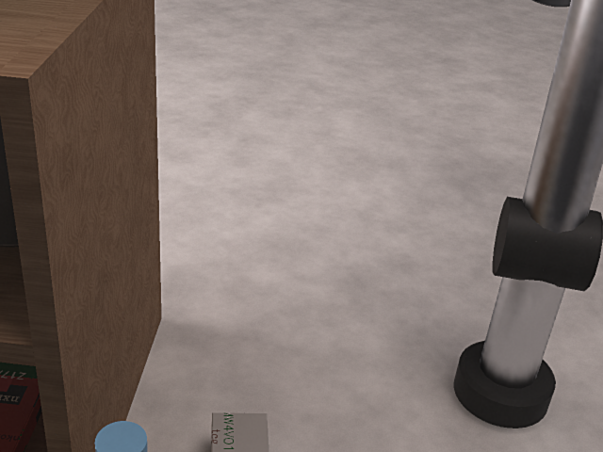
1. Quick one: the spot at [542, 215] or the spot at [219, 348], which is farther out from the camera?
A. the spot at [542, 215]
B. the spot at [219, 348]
B. the spot at [219, 348]
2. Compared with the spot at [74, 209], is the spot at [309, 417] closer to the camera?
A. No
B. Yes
A. No
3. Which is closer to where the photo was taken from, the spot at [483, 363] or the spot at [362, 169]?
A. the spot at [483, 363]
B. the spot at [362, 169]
A. the spot at [483, 363]
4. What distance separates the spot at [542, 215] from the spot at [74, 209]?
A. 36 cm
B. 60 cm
A. 36 cm
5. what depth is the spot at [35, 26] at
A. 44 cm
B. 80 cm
A. 44 cm
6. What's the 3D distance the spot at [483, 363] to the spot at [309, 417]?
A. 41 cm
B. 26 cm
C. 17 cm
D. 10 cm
C. 17 cm
